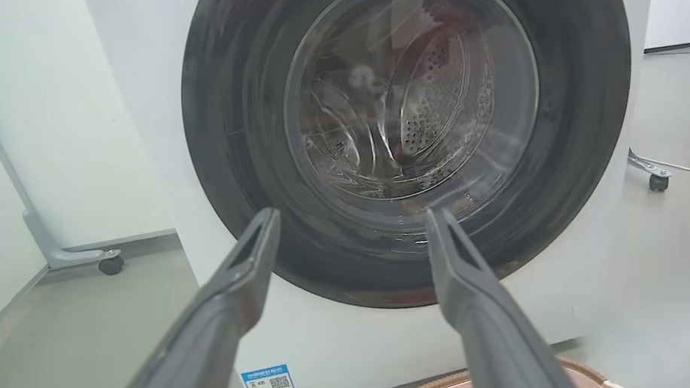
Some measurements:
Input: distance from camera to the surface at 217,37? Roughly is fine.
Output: 34 cm
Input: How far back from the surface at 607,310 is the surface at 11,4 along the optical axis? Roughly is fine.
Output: 12 cm
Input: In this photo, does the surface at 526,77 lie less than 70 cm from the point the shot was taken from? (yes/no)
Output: yes
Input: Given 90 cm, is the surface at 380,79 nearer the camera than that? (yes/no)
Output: yes
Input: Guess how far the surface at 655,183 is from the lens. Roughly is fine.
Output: 111 cm
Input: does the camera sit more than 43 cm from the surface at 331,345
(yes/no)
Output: yes
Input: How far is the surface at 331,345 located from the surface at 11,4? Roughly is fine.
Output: 106 cm
